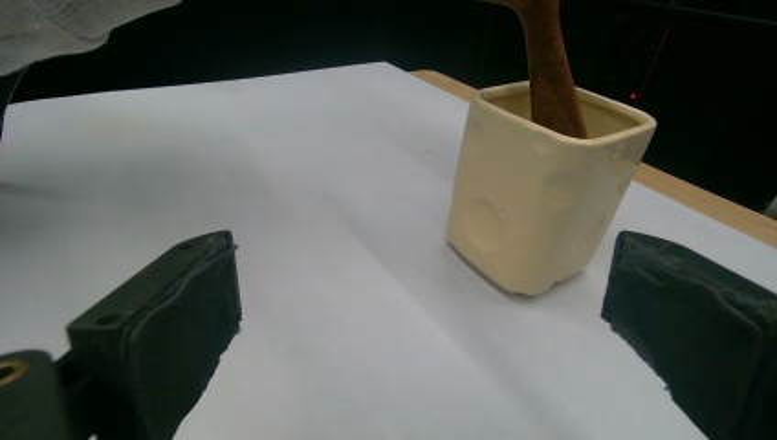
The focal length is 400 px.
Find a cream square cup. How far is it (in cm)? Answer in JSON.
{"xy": [543, 180], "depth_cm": 19.9}
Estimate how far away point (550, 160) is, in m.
0.192
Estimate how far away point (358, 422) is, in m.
0.182
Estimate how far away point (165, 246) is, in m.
0.269
